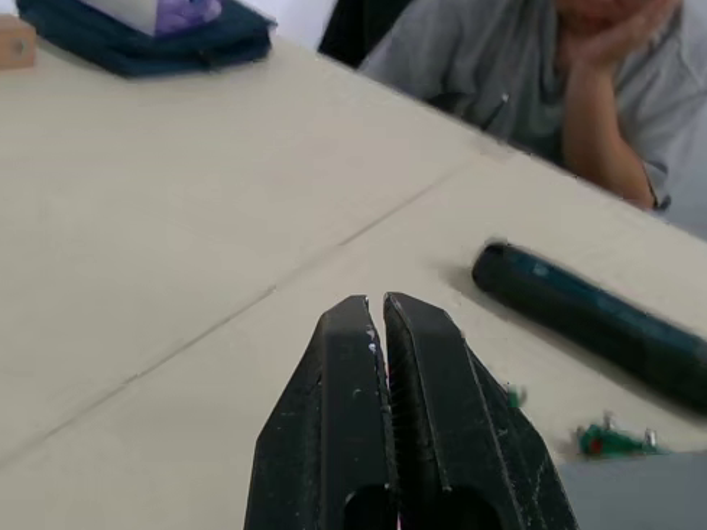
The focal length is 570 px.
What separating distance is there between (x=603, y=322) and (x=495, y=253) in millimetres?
78

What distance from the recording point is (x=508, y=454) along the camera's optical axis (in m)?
0.06

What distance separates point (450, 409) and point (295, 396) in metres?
0.02

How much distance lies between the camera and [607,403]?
0.34 metres

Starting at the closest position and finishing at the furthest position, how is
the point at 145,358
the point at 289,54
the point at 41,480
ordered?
the point at 41,480 < the point at 145,358 < the point at 289,54

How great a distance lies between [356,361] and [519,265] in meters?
0.32

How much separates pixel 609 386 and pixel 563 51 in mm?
627

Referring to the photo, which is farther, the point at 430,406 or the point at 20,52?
the point at 20,52

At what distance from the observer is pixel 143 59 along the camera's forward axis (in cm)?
51.2

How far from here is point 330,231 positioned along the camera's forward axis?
40.1 centimetres

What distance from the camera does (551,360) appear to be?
0.36m

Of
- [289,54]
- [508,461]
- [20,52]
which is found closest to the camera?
[508,461]

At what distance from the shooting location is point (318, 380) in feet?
0.24

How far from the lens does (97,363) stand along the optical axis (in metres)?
0.25

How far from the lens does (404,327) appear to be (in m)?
0.08

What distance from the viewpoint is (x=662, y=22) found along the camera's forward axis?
738 mm

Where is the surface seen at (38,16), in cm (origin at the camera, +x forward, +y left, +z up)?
(50.1, 28.9, 22.8)

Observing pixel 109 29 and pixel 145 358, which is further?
pixel 109 29

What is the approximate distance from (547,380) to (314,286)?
5.83 inches

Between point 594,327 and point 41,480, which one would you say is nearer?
point 41,480

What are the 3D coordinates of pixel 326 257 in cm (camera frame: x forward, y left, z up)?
(37.3, 1.8, 0.5)

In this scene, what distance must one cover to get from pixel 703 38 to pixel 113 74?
2.624 feet

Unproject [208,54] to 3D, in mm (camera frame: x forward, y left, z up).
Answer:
(570, 147, 215)
